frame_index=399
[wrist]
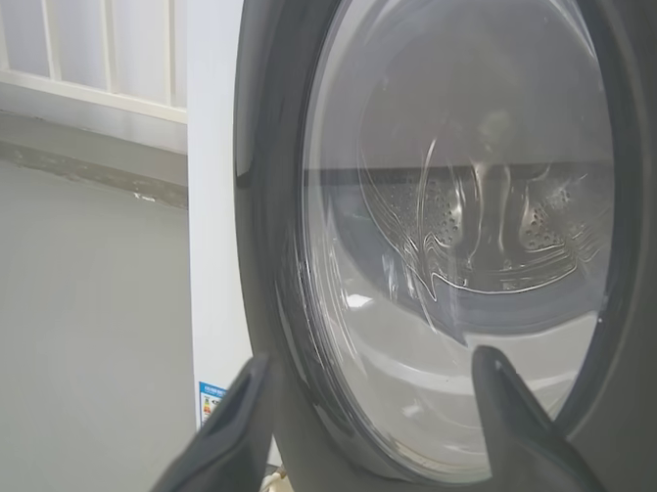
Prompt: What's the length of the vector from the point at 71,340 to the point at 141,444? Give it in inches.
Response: 11

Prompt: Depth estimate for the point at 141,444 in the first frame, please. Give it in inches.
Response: 26

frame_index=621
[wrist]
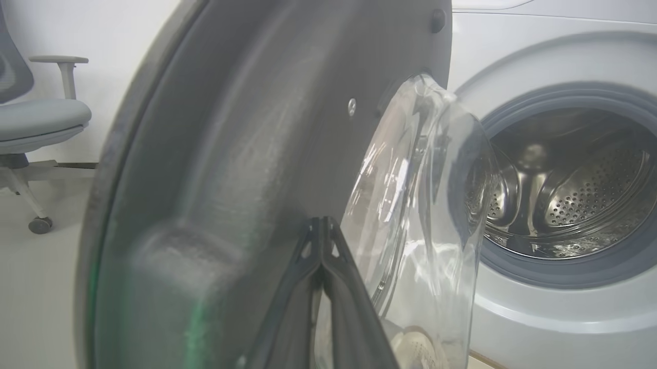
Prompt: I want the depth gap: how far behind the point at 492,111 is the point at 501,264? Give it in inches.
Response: 3

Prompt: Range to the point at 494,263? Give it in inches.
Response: 18

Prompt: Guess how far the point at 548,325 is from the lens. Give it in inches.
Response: 17

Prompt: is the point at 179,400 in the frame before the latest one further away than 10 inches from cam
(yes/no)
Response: Yes.

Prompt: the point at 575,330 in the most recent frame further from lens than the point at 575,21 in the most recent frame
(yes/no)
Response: Yes.

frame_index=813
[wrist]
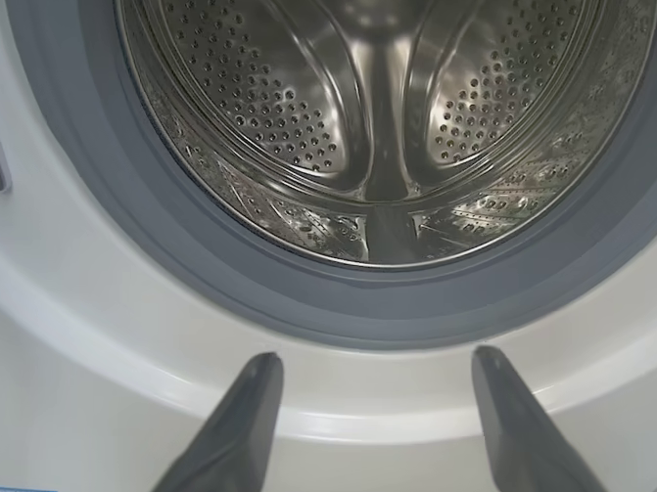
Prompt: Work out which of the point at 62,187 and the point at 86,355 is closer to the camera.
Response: point at 62,187

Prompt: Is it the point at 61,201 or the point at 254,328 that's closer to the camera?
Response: point at 61,201

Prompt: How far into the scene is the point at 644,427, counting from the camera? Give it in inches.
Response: 13

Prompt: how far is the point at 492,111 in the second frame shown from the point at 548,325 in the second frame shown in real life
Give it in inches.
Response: 15

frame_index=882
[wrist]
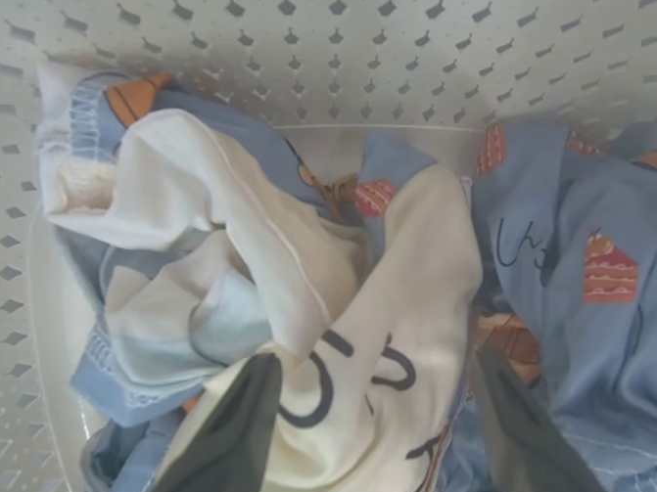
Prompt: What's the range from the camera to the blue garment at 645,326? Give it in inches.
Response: 5

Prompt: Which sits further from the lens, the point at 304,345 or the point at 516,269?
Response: point at 516,269

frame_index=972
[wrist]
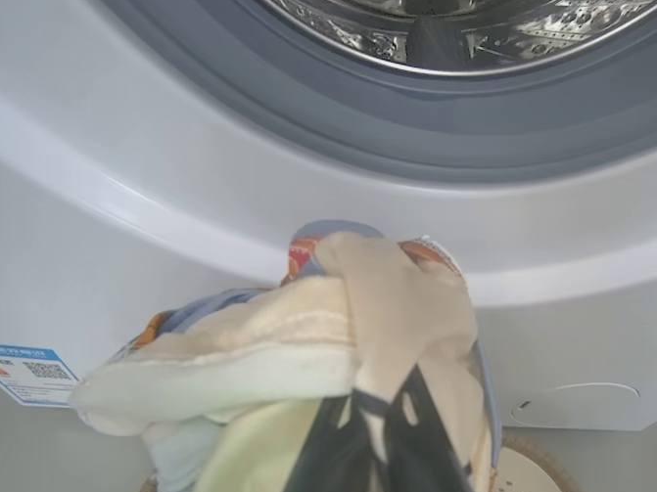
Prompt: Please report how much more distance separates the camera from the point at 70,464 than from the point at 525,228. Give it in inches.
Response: 6

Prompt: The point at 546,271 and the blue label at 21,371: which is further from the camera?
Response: blue label at 21,371

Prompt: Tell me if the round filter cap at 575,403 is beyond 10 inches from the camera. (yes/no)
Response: Yes.

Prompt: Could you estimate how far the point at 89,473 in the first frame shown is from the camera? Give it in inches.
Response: 25

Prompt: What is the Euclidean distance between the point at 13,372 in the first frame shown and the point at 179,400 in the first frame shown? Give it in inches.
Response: 10

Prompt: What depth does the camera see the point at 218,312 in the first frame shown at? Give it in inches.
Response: 22

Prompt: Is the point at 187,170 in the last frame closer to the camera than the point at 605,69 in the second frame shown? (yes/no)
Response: Yes.

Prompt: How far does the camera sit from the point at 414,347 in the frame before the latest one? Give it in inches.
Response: 5

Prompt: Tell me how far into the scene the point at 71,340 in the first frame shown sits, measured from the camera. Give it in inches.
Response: 34

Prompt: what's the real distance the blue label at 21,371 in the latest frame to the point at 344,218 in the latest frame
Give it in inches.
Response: 11

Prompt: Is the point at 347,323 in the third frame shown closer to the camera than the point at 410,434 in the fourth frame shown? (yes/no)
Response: No.

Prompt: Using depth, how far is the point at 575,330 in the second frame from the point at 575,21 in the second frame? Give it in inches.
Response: 19

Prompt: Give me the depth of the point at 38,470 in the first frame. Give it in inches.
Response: 24

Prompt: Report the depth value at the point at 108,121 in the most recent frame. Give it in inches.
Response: 8

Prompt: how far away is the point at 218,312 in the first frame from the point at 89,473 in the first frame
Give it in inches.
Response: 11

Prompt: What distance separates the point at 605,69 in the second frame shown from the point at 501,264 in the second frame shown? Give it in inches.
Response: 13

